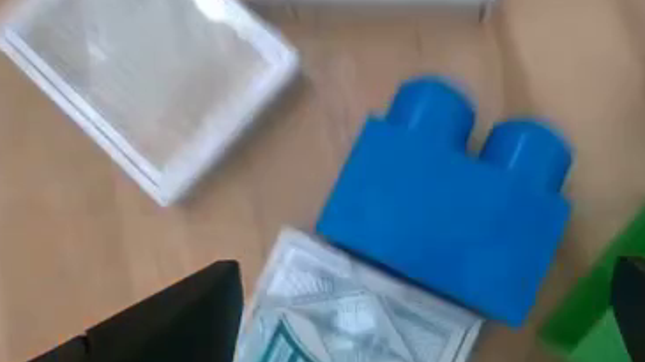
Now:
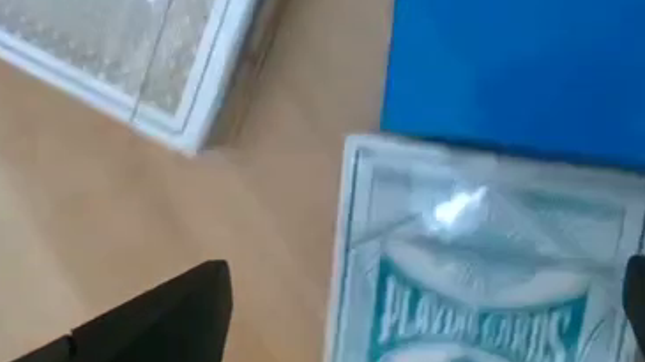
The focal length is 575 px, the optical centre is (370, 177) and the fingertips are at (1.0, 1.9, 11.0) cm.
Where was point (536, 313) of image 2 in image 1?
out of view
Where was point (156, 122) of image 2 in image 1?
[143, 172]
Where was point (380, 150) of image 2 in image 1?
[303, 244]
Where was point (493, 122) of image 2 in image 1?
[388, 247]
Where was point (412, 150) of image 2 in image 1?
[324, 251]
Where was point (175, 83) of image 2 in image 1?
[169, 150]
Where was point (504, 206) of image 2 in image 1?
[374, 307]
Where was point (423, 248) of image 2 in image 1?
[311, 322]
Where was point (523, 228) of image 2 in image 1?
[383, 327]
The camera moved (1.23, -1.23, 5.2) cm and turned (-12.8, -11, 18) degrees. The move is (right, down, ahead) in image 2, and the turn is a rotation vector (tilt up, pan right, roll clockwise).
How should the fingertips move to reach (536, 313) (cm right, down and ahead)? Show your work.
Same point in image 1: out of view, so can't triangulate
Estimated depth ≈ 11.8 cm
Right of the camera = (x - centre x) * depth / focal length = (536 - 370) * 11.8 / 575 = 3.4 cm
Down from the camera = (y - centre y) * depth / focal length = (313 - 177) * 11.8 / 575 = 2.8 cm
From the fingertips = (right, down, depth) - fingertips = (3.4, 2.8, 11.8) - (1.0, 1.9, 11.0) = (2.4, 0.9, 0.8) cm
Between the fingers? maybe
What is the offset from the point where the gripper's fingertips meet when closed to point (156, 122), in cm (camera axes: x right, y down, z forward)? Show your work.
Same point in image 1: (143, 172)
Lens distortion: small
With the camera's turn undone = (143, 172) rotated by (12.8, 11, -18) degrees = (249, 98)
Disparity in x = 249 - 156 = 93 px
Pixels from centre = 249 - 370 = -121 px
Depth = (focal length * move right - pixels from centre * move ahead) / disparity = (575 * 1.23 - (-121) * 5.2) / 93 = (707.25 - (-629.2)) / 93 = 1336.45 / 93 = 14.4 cm
Right of the camera = (x - centre x) * depth / focal length = (156 - 370) * 14.4 / 575 = -5.4 cm
Down from the camera = (y - centre y) * depth / focal length = (122 - 177) * 14.4 / 575 = -1.4 cm
From the fingertips = (right, down, depth) - fingertips = (-5.4, -1.4, 14.4) - (1.0, 1.9, 11.0) = (-6.4, -3.3, 3.4) cm
Between the fingers? no
